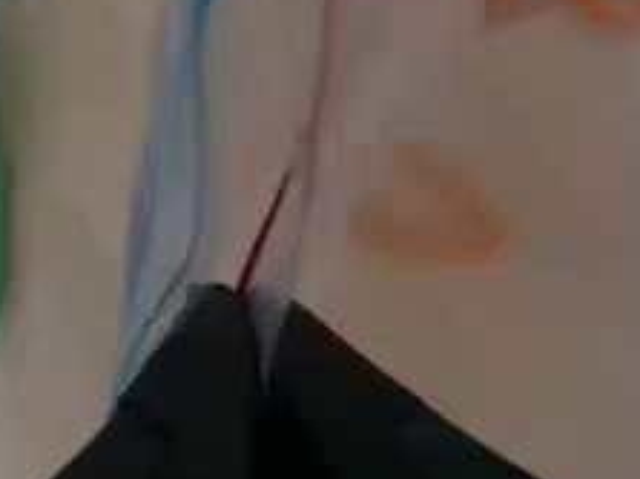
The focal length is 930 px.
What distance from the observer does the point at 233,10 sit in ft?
0.915

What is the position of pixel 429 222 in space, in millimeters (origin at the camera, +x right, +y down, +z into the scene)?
(30, -5, 276)

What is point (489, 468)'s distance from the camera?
69 mm

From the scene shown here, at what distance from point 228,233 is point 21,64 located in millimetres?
91

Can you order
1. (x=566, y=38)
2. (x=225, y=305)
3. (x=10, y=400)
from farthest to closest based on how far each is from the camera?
(x=10, y=400) → (x=566, y=38) → (x=225, y=305)

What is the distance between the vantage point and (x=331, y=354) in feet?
0.289

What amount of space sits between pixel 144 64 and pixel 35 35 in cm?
4.1

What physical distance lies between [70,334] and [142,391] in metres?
0.241

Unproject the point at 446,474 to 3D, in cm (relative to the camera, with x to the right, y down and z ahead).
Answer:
(0.8, 1.6, 6.7)

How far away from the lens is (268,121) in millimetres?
282

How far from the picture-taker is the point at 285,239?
0.938 feet

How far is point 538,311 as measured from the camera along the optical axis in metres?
0.274

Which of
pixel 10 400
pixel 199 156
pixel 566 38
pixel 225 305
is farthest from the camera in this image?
pixel 10 400

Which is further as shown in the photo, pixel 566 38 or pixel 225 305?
pixel 566 38

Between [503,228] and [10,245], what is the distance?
160 mm

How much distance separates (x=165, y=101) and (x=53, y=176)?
0.047 meters

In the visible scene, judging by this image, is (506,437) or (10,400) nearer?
(506,437)

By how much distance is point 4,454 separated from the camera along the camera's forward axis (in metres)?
0.320

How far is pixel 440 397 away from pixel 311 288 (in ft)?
0.159

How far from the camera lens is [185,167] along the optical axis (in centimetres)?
29.0

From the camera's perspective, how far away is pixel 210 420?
0.073m

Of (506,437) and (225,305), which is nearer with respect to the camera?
(225,305)

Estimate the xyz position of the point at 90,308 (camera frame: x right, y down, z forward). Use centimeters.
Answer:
(-7.7, 2.3, 30.4)
